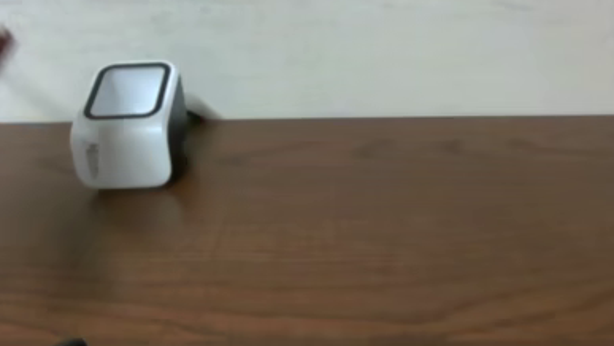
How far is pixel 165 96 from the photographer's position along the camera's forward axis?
0.499m

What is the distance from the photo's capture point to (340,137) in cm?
56.4

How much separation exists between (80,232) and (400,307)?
0.896 feet

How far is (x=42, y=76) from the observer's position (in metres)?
0.627

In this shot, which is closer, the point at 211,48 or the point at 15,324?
the point at 15,324

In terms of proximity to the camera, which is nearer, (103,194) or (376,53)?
(103,194)

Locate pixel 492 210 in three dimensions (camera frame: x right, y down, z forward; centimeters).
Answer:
(15.7, 3.1, 42.1)

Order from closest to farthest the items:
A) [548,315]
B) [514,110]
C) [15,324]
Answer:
[548,315] < [15,324] < [514,110]

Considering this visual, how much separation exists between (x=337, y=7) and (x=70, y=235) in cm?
34.2

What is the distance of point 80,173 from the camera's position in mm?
484

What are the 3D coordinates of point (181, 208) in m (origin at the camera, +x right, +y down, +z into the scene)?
(-0.108, 0.032, 0.460)

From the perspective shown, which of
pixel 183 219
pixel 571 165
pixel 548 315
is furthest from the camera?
pixel 571 165

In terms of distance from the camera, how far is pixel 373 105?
60.1cm

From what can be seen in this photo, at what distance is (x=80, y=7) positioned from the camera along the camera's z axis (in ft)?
1.914

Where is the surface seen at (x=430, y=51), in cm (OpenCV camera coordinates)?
(13.8, -13.4, 56.5)

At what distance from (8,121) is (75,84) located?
10.7cm

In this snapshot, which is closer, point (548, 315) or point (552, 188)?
point (548, 315)

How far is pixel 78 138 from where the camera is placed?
472mm

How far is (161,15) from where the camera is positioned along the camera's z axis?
1.897 feet

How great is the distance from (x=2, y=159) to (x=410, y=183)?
1.418 feet

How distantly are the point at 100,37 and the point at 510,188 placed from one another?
1.528 ft

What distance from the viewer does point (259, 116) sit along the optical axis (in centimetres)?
62.2
